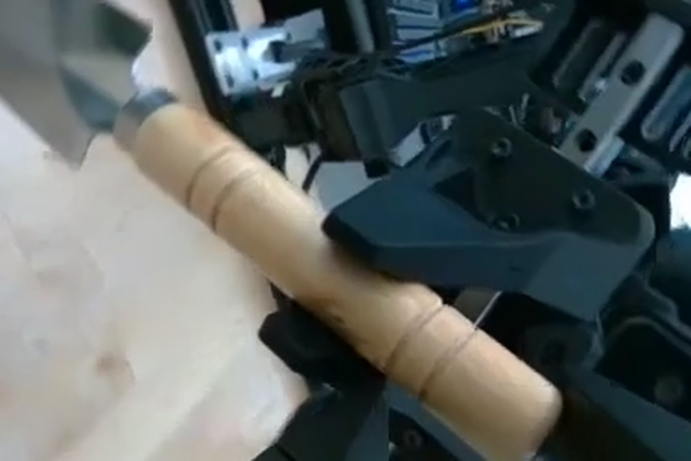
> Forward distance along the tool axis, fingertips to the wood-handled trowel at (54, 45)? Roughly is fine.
3 cm
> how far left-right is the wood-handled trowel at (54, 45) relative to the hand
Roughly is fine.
8 cm left
